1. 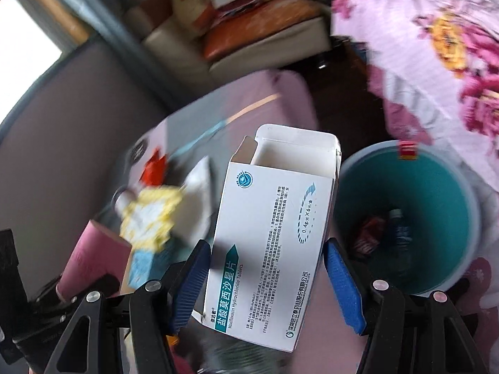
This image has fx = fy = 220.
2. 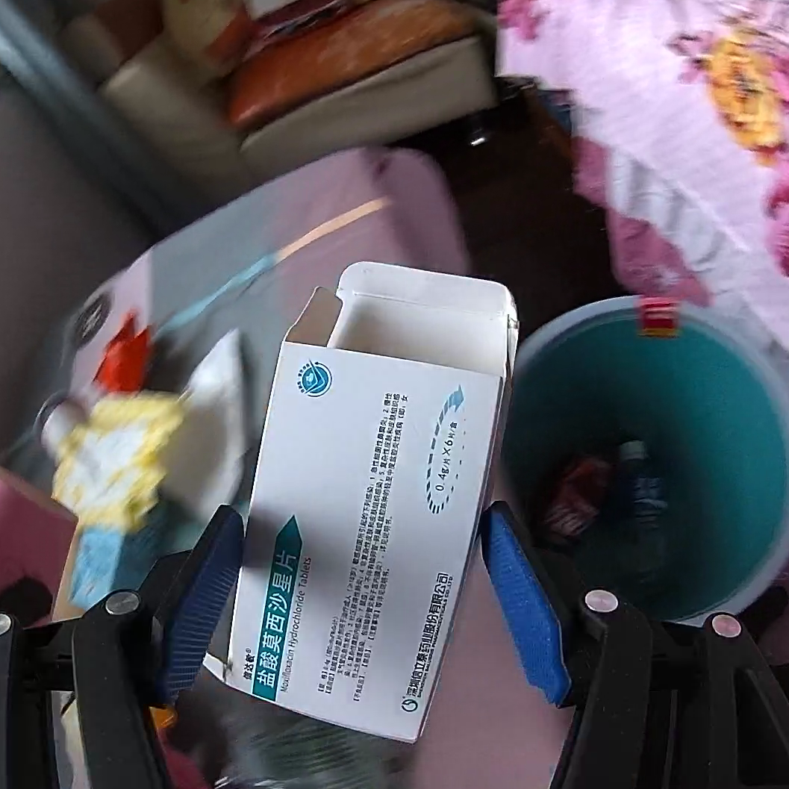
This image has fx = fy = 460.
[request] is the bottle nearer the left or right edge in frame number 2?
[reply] right
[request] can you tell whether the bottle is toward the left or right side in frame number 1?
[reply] right
